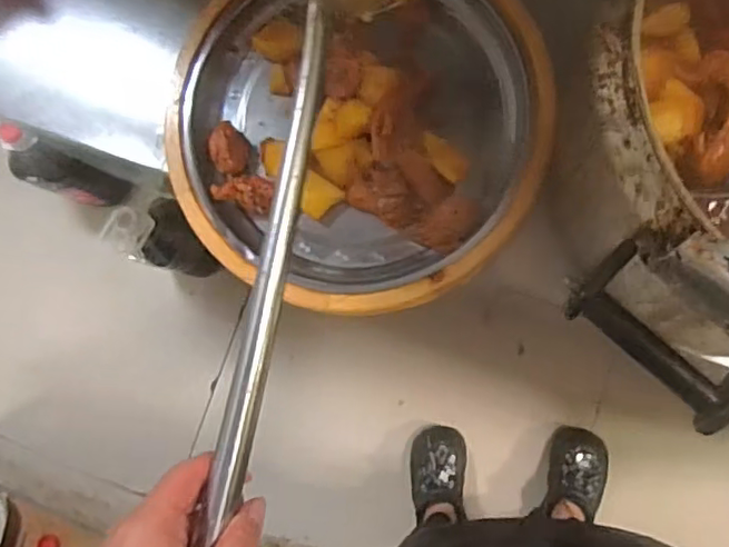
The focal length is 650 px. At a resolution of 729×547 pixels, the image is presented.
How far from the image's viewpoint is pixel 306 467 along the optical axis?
4.945ft

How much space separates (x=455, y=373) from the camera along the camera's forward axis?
145.9 centimetres

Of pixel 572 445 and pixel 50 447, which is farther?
pixel 50 447

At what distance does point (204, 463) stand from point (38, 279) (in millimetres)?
1692

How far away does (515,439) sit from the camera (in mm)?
1434

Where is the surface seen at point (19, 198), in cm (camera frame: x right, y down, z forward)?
(-94.9, -20.6, 184.4)

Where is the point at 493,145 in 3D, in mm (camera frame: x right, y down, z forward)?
(121, -119, 602)

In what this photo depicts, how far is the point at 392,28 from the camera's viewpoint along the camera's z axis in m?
0.612

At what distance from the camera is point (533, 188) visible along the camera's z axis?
58.9 cm

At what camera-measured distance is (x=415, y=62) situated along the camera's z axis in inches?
24.08

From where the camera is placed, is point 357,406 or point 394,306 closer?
point 394,306

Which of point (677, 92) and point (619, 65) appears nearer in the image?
point (619, 65)

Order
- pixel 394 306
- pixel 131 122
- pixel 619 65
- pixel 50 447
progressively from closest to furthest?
pixel 619 65, pixel 394 306, pixel 131 122, pixel 50 447

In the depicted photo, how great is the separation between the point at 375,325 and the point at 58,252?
980 millimetres

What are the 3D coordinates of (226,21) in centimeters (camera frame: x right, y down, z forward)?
(-13.4, -24.6, 64.8)

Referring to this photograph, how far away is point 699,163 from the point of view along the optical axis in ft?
1.546

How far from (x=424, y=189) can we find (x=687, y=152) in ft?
0.735

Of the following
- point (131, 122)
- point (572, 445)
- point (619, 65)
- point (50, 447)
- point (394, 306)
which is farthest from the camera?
point (50, 447)

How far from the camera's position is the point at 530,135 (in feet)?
1.961

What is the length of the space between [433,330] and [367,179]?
0.883 meters

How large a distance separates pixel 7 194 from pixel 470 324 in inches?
52.00

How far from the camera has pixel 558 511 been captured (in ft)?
4.212

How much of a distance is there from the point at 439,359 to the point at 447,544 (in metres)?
0.766
